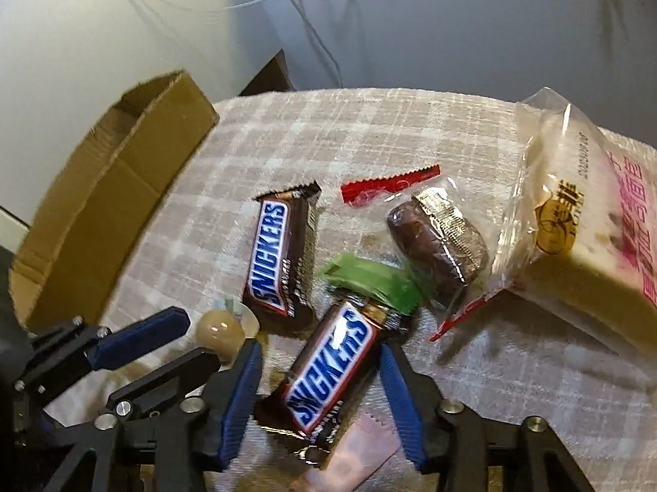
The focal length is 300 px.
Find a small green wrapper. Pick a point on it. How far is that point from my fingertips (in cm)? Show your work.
Where the fingertips would meet: pixel (321, 355), depth: about 12.9 cm
Small green wrapper: pixel (380, 281), depth: about 12.4 cm
Ahead = object depth - fingertip depth = 12.4 - 12.9 = -0.5 cm
Right of the fingertips: about 2.5 cm
Down from the fingertips: about -3.2 cm
Distance = sqrt(ahead^2 + right^2 + down^2) = sqrt((-0.5)^2 + 2.5^2 + (-3.2)^2) = 4.1 cm
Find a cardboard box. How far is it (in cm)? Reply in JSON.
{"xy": [100, 202], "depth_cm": 17.2}
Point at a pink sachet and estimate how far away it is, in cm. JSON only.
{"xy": [369, 442], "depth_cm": 10.9}
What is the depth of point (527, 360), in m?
0.101
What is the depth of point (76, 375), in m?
0.114
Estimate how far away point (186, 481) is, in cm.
4.8
